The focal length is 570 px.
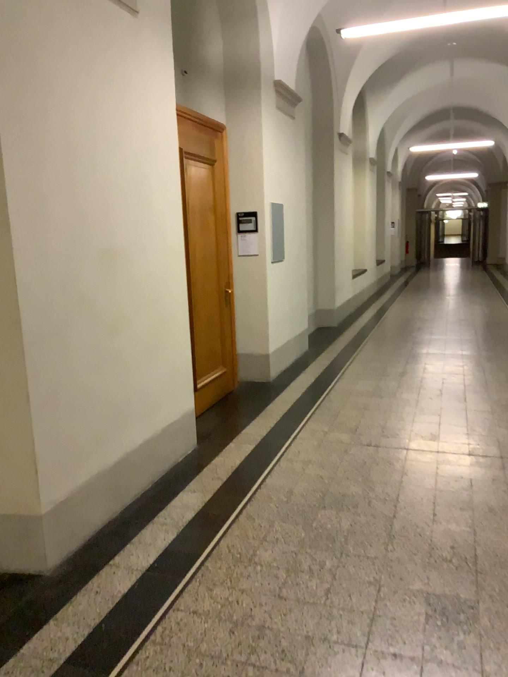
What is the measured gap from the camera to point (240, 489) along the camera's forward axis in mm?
3436

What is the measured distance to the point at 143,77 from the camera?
11.2 feet

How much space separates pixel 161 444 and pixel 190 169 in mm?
2284

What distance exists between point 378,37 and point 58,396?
11.6 ft

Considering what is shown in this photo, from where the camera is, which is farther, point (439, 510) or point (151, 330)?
point (151, 330)

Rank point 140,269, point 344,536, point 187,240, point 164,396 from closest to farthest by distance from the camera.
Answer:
point 344,536 → point 140,269 → point 164,396 → point 187,240

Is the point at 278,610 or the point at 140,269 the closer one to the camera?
the point at 278,610

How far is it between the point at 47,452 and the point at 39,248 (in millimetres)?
941

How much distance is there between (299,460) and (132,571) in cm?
151

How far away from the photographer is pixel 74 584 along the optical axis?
254cm

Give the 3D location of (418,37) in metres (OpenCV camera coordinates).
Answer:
(1.23, -2.20, 4.22)

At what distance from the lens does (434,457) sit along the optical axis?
3764 millimetres

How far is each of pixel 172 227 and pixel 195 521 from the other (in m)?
1.80

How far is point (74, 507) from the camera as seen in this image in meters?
2.81

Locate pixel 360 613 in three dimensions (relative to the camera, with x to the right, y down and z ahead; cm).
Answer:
(43, 114, 227)

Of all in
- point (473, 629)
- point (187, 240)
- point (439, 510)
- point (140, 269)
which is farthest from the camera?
point (187, 240)

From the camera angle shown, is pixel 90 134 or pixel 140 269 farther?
pixel 140 269

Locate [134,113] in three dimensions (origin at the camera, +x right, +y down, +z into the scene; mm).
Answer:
(-695, -1281, 3332)

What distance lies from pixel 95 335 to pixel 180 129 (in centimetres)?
236

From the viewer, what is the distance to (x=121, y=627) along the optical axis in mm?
2236

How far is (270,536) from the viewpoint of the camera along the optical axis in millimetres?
2875

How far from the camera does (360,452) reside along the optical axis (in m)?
3.91

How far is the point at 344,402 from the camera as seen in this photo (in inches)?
196
